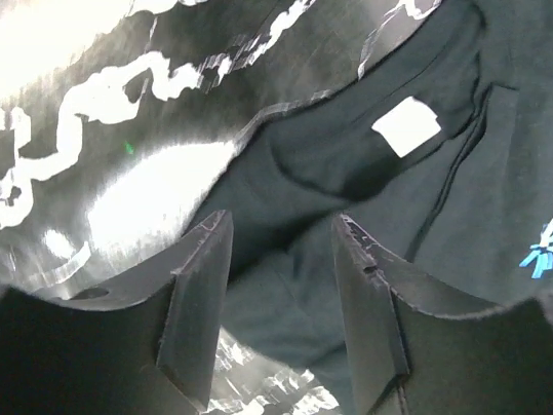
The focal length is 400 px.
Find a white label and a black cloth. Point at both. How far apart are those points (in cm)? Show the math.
White label: at (409, 124), depth: about 25.5 cm
Black cloth: at (509, 61), depth: about 26.0 cm
Gap in the image plane: about 8.0 cm
Depth gap = 26.0 - 25.5 = 0.5 cm
Distance = sqrt(gap in the image plane^2 + depth gap^2) = sqrt(8.0^2 + 0.5^2) = 8.0 cm
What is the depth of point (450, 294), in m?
0.078
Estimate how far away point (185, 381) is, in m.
0.087
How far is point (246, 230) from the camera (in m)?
0.247
